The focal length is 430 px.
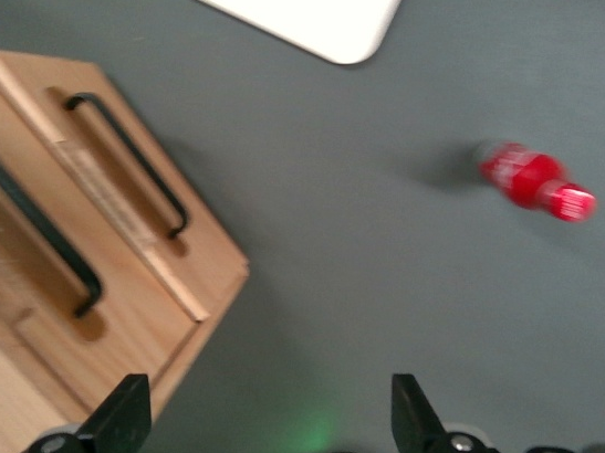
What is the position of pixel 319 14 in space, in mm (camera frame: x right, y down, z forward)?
(18, -233, 473)

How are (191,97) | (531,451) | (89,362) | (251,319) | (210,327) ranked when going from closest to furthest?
(531,451)
(89,362)
(210,327)
(191,97)
(251,319)

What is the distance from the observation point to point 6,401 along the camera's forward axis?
255mm

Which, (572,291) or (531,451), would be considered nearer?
(531,451)

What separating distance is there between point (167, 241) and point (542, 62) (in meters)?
0.440

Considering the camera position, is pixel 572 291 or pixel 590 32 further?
pixel 572 291

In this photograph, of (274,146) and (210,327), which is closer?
(210,327)

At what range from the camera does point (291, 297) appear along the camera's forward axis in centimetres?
59.6

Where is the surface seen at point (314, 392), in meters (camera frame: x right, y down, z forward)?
(0.018, 0.254, 0.642)

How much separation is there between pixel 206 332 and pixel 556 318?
17.49 inches

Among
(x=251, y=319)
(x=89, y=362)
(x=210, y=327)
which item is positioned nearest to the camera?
(x=89, y=362)

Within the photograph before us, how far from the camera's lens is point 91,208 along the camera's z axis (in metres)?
0.388

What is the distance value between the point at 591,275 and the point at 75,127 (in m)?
0.609

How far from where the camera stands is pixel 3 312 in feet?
0.861

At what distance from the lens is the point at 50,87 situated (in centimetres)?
40.8

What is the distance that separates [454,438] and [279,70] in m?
0.469

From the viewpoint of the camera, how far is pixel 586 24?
44.7cm

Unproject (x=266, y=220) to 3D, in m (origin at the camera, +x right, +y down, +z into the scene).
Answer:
(-0.048, -0.008, 0.563)

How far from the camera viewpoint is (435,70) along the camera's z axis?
0.479 metres

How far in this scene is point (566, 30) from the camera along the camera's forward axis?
45.1cm

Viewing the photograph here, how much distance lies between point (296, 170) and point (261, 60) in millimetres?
136

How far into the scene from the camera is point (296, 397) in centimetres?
64.9

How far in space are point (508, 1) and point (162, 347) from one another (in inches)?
19.08
